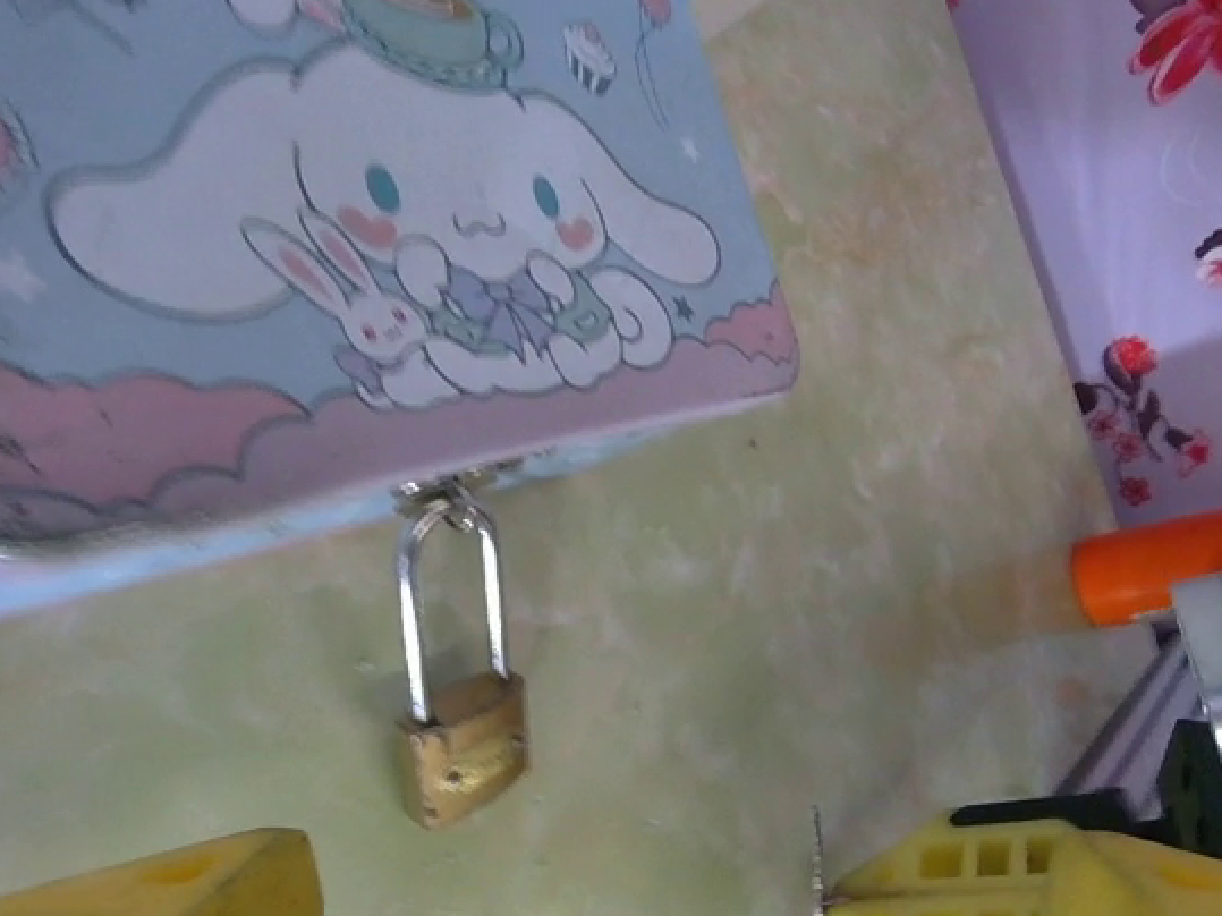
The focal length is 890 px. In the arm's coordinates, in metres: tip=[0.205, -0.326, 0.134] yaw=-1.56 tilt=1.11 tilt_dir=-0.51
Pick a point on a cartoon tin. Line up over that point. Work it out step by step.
Cartoon tin: pixel (352, 225)
Spot straight below the gripper: (253, 845)
Offset right in the picture ≈ -0.030 m (as if seen from straight overhead; perspective puts the point's pixel right of the landing spot)
Offset up in the picture ≈ 0.087 m
Picture right, in the arm's axes = (cos(yaw), sin(yaw)) = (cos(-1.56), sin(-1.56)) = (0.011, -1.000)
Picture up, in the arm's axes = (-sin(yaw), cos(yaw)) = (1.000, 0.011)
Move = offset right · picture right + offset up · picture up = -0.030 · (0.011, -1.000) + 0.087 · (1.000, 0.011) = (0.087, 0.031) m
Target = tip + move = (0.205, -0.326) + (0.087, 0.031) = (0.292, -0.295) m
Distance to move = √(0.087² + 0.031²) = 0.092 m
Lined up before moving (within 0.02 m)? 0.092 ≥ 0.02, so no
